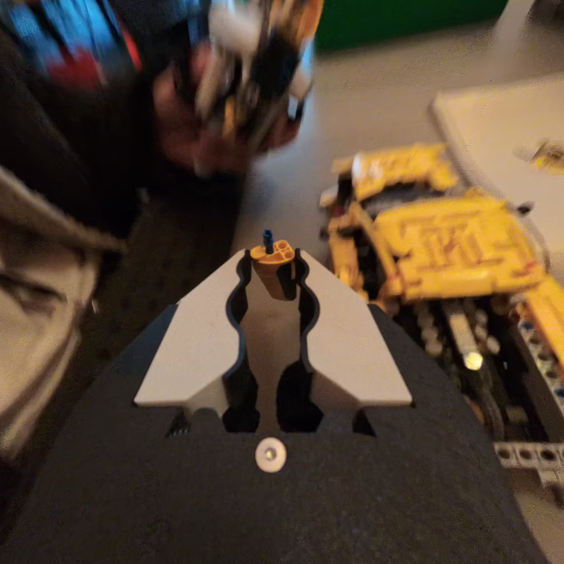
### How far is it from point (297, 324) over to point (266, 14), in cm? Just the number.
26

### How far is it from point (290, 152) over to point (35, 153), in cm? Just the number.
26

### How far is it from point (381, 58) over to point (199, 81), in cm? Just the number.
36

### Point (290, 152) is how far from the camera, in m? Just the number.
0.32

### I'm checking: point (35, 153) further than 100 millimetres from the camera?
yes

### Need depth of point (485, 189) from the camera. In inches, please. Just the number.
9

